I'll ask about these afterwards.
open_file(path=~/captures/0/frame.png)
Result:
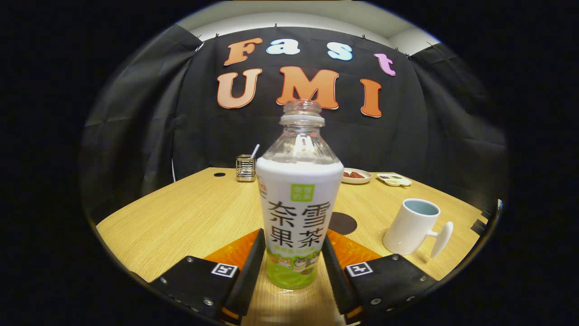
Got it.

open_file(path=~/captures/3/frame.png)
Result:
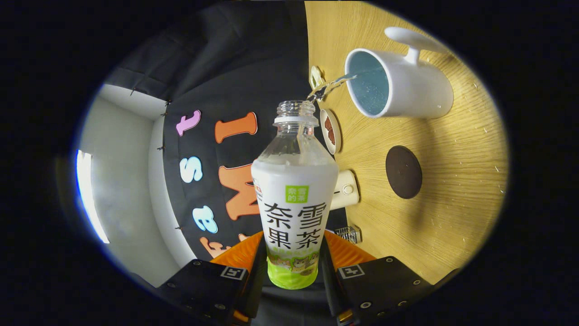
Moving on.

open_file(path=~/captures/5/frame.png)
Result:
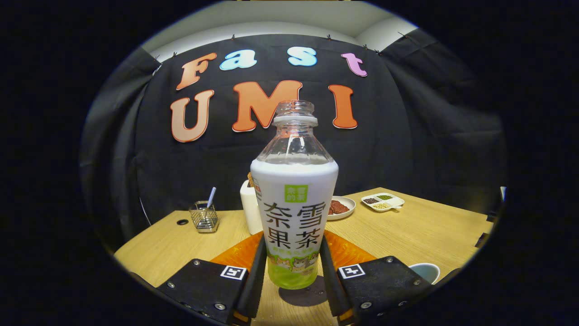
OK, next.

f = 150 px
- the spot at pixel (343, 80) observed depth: 28 inches
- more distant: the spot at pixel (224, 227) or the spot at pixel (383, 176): the spot at pixel (383, 176)
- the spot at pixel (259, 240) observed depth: 5 inches
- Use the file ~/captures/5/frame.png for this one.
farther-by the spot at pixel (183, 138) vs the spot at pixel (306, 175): 19 inches
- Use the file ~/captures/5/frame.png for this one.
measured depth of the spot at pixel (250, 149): 24 inches
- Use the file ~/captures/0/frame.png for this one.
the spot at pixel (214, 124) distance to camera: 29 inches
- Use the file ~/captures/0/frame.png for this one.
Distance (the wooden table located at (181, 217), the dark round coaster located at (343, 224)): 14 inches
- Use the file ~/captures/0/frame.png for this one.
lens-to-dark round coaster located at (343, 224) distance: 11 inches
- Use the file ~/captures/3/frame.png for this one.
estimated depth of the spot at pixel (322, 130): 28 inches
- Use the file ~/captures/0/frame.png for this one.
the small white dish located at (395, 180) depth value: 21 inches
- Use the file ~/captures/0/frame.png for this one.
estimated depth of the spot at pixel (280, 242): 4 inches
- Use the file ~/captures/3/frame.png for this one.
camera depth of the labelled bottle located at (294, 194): 3 inches
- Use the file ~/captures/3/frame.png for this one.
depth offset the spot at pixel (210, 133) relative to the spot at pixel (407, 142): 26 inches
